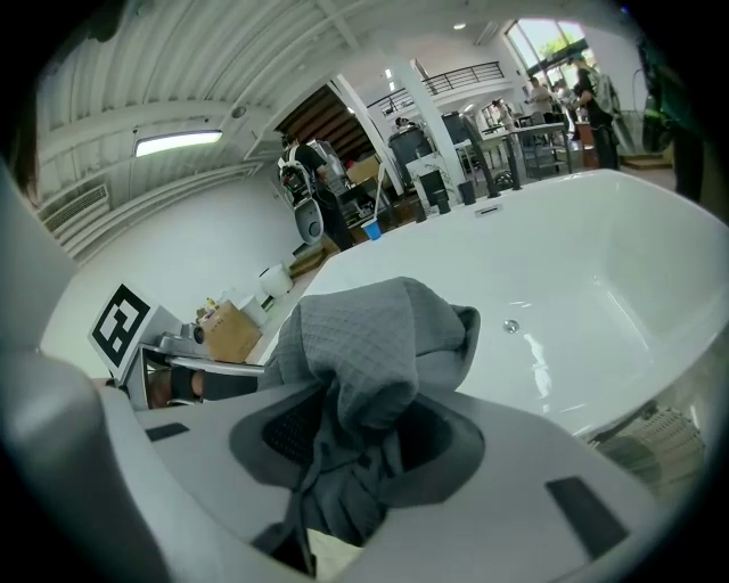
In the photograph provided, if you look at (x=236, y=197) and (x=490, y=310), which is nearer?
(x=490, y=310)

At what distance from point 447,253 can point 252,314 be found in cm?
241.9

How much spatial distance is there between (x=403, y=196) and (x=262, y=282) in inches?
111.90

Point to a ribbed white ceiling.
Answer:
(171, 68)

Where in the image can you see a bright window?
(553,40)

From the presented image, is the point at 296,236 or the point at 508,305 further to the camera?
the point at 296,236

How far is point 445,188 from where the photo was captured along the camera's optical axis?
71.38 inches

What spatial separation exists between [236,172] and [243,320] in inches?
111.01

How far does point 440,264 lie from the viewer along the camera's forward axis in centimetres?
64.3

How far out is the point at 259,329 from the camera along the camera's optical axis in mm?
2196

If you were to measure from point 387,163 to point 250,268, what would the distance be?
2954mm

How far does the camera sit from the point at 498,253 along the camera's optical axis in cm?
53.5

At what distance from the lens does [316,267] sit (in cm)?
309.2

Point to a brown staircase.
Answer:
(325, 113)

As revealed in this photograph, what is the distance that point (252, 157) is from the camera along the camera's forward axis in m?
2.493

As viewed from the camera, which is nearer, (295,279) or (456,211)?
(456,211)

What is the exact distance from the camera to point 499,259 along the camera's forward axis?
54.2 centimetres

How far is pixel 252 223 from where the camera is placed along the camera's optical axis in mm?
2943

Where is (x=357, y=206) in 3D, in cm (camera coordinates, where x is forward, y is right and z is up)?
(252.0, -6.4, 137.4)

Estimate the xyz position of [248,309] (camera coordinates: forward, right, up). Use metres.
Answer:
(2.088, -1.532, -0.210)
